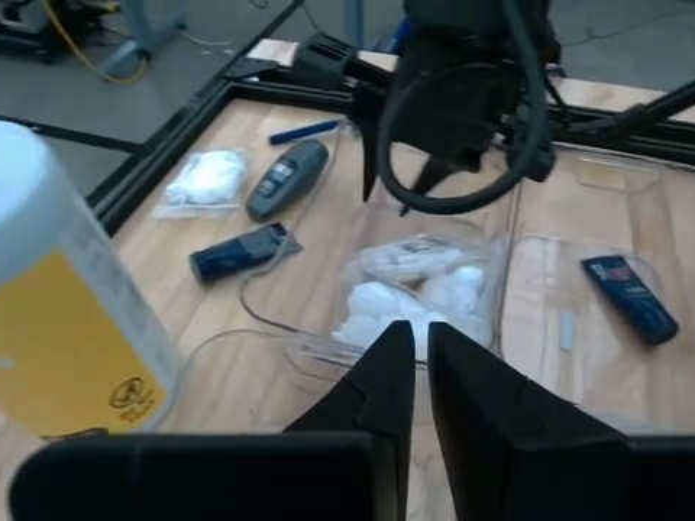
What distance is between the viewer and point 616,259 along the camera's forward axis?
447 mm

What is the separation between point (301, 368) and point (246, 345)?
0.176 ft

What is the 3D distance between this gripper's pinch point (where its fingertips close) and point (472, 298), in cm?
25.5

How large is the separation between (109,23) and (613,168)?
3.147 metres

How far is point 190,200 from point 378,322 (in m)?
0.287

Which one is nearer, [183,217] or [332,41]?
[332,41]

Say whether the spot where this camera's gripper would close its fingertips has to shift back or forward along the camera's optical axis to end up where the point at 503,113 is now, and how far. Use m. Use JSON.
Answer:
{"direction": "forward", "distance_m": 0.161}

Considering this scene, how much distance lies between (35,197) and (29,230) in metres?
0.016

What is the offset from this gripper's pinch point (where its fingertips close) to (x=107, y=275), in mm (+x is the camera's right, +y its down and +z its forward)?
(-156, -11, 172)

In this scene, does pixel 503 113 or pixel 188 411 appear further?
pixel 188 411

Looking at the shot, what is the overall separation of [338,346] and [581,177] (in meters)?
0.364

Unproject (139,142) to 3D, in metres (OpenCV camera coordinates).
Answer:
(-0.906, -0.516, 2.113)

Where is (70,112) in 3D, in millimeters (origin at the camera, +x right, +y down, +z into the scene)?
(-1296, -696, 2278)

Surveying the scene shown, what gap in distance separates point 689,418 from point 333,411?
0.404 m

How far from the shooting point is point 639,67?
2.448 m

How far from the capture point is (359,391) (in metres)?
0.071

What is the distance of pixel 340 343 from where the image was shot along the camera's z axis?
0.387 m

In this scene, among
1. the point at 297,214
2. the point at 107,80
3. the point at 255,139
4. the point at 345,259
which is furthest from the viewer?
the point at 107,80

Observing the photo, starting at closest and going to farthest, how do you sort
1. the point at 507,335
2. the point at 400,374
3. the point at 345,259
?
the point at 400,374
the point at 507,335
the point at 345,259

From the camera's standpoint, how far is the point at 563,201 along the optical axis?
0.514m

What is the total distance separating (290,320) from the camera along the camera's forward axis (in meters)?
0.423

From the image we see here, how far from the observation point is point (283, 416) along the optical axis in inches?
14.32

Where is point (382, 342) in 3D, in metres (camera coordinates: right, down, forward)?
(0.007, 0.016, 0.092)

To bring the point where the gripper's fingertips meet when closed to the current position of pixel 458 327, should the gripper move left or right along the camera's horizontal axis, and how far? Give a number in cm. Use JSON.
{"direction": "right", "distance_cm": 6.3}

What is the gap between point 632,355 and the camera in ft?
1.260

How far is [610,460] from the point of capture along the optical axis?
36 mm

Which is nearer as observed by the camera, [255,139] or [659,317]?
[659,317]
